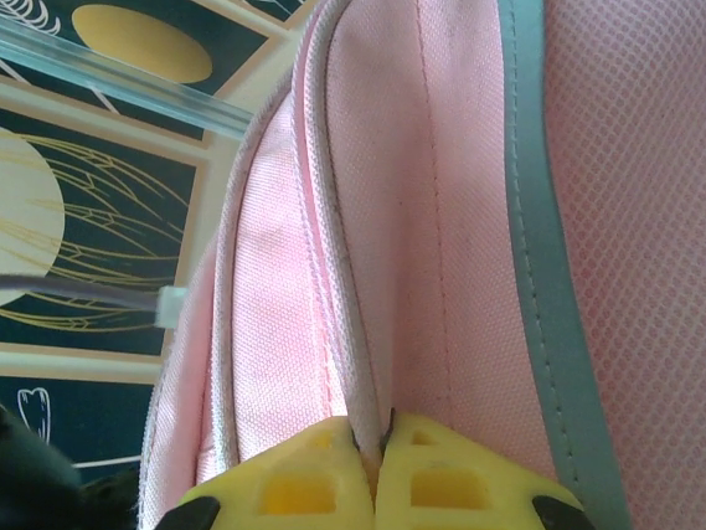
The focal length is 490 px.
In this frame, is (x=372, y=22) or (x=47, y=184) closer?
(x=372, y=22)

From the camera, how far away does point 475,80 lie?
103mm

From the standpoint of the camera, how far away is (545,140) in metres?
0.09

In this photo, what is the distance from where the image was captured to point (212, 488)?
66 millimetres

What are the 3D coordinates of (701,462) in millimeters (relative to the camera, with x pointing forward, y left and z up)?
(76, -55, -31)

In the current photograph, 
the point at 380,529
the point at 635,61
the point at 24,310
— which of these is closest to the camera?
the point at 380,529

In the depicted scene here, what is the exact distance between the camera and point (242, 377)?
0.12 meters

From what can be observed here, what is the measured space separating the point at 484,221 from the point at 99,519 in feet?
0.62

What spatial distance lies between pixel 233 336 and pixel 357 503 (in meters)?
0.07

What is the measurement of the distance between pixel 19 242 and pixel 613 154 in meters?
0.76

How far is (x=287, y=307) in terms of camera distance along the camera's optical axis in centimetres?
11.3

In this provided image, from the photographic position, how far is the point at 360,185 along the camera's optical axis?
9.4 cm

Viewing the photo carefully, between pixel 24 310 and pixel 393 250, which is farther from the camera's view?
pixel 24 310

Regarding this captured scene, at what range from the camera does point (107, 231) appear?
0.72 metres

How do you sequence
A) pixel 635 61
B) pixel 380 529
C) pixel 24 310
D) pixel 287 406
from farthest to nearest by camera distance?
pixel 24 310
pixel 287 406
pixel 635 61
pixel 380 529

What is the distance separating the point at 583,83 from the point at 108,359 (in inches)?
29.85

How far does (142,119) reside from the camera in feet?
2.48

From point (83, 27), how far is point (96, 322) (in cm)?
39.7

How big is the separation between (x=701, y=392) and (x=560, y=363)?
0.94 inches

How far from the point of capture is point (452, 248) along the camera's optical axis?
101mm

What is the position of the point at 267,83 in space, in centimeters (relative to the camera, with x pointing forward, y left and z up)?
(71.9, 12.5, 26.6)

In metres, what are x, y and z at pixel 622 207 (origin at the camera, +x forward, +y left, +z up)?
(0.087, -0.048, 0.010)

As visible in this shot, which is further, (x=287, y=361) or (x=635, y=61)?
(x=287, y=361)
